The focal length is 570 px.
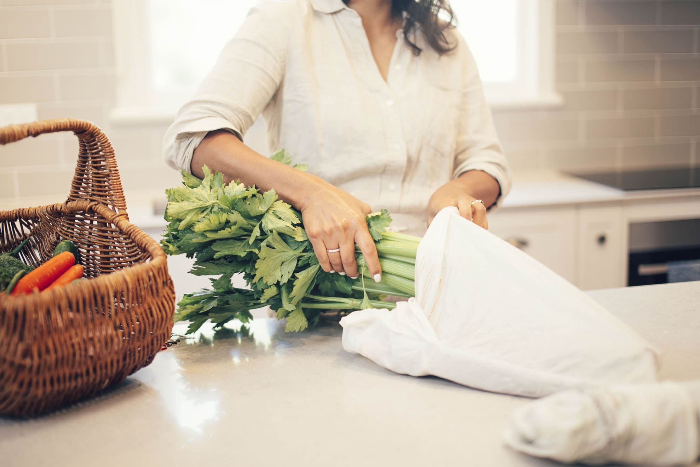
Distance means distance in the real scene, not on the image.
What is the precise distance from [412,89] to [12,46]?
5.55ft

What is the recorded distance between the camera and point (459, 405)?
0.64 m

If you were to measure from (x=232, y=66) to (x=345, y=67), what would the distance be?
23 cm

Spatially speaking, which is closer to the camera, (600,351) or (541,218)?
(600,351)

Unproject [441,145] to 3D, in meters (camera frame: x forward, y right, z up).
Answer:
(1.22, 0.20, 0.19)

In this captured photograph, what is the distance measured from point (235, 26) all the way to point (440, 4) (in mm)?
1311

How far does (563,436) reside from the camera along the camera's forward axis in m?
0.49

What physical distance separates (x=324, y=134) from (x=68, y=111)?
1.47 meters

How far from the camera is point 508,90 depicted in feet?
8.18

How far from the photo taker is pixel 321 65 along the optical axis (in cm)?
113

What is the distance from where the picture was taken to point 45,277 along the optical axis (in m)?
0.73

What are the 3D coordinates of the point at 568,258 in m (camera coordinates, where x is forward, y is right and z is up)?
(1.97, 0.75, -0.09)

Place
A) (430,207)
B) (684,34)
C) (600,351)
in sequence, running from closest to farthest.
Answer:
(600,351) → (430,207) → (684,34)

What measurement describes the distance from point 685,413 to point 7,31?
7.83 feet

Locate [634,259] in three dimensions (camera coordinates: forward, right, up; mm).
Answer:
(2008, 1001, -91)

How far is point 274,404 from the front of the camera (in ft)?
2.15

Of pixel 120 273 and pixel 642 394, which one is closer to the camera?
pixel 642 394

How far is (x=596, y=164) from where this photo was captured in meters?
2.53

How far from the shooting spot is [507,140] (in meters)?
2.45

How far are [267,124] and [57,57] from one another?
1361 millimetres

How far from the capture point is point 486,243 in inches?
27.5

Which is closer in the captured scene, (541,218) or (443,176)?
(443,176)

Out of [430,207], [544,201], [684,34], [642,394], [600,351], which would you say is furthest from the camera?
[684,34]
